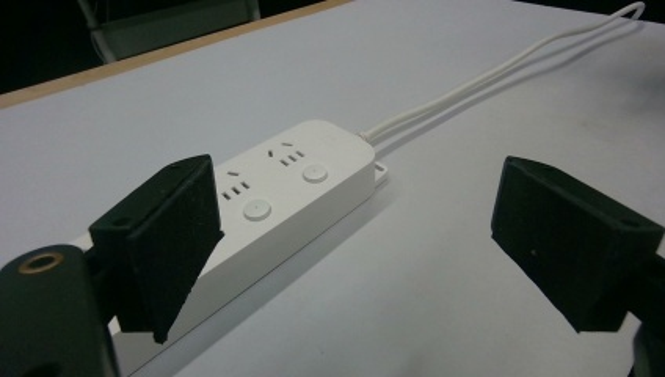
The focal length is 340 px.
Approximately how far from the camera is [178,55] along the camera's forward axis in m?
0.461

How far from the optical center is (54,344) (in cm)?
4.6

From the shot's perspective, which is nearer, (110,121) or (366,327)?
(366,327)

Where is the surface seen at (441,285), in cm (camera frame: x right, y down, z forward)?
(5.9, 5.2, 18.4)

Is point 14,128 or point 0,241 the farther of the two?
point 14,128

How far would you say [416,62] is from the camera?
40.3 centimetres

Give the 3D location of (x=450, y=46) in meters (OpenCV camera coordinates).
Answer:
(0.151, -0.182, 0.434)

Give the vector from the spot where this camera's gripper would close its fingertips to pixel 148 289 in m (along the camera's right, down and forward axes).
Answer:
(-0.047, 0.018, -0.043)

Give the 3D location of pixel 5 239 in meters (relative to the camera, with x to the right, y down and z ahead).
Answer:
(-0.217, 0.034, 0.224)

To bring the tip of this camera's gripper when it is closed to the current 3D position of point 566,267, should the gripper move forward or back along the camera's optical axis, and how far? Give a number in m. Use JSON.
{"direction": "back", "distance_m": 0.036}

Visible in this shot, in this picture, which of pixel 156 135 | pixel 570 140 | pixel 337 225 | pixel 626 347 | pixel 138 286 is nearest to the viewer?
pixel 138 286

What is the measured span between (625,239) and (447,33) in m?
0.477

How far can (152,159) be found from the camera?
0.282 m

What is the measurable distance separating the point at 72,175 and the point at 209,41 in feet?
1.022

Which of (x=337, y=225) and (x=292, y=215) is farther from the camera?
(x=337, y=225)

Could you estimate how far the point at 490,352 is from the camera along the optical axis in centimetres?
15.6

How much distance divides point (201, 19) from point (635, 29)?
1.774m

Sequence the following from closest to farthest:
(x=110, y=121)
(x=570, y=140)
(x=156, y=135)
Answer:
(x=570, y=140) < (x=156, y=135) < (x=110, y=121)

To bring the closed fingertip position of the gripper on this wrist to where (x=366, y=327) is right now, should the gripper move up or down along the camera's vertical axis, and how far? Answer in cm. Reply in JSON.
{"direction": "down", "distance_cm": 6.7}

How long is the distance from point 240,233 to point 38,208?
0.180 m

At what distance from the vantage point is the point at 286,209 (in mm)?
188

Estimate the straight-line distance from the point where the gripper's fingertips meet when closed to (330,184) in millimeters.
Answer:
92

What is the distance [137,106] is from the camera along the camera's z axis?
13.96 inches

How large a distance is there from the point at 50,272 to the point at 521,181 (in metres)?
0.104

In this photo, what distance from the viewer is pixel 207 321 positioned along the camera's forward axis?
17.4cm

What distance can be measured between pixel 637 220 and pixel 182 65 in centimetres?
47.5

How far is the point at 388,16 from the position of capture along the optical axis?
0.541 m
